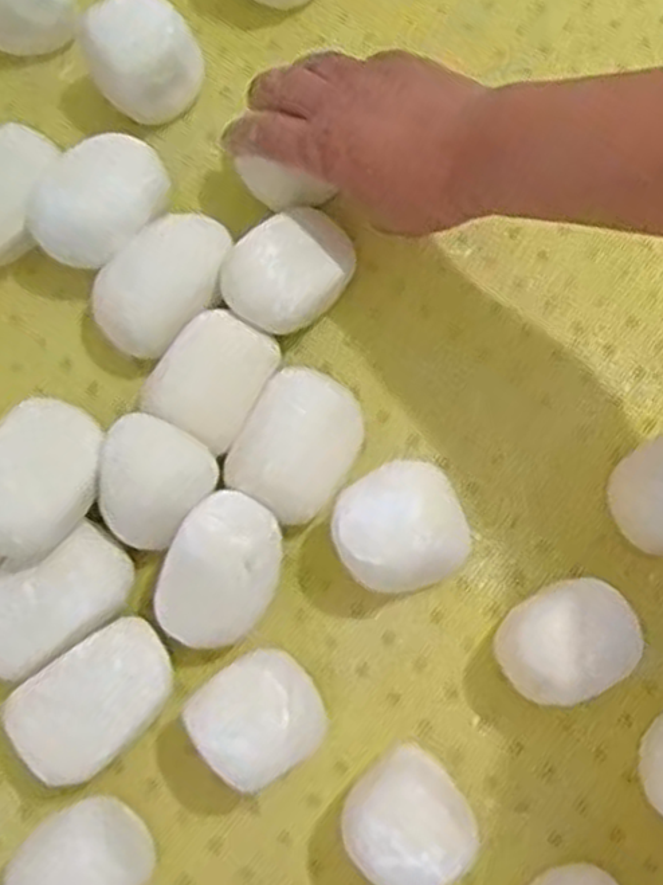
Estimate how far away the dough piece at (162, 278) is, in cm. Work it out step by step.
Endpoints: (217, 221), (106, 339)
Physical size ≈ 8.4 cm
Size in the image = √((217 − 106)² + (339 − 221)²) = 162 px
Focal length ≈ 940 px
Distance from the camera = focal length × physical size ÷ size in the image = 940 × 8.4 ÷ 162 = 48.7 cm
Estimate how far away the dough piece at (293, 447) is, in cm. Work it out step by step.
Endpoints: (335, 381), (262, 505)
Physical size ≈ 7.1 cm
Size in the image = √((335 − 262)² + (505 − 381)²) = 144 px
Distance from the camera = focal length × physical size ÷ size in the image = 940 × 7.1 ÷ 144 = 46.3 cm
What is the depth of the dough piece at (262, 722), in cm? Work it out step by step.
Endpoints: (203, 761), (311, 678)
Physical size ≈ 6.2 cm
Size in the image = √((311 − 203)² + (761 − 678)²) = 136 px
Distance from the camera = focal length × physical size ÷ size in the image = 940 × 6.2 ÷ 136 = 42.9 cm
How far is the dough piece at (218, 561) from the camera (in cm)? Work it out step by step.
Endpoints: (258, 502), (182, 645)
Physical size ≈ 7.6 cm
Size in the image = √((258 − 182)² + (645 − 502)²) = 162 px
Distance from the camera = focal length × physical size ÷ size in the image = 940 × 7.6 ÷ 162 = 44.1 cm
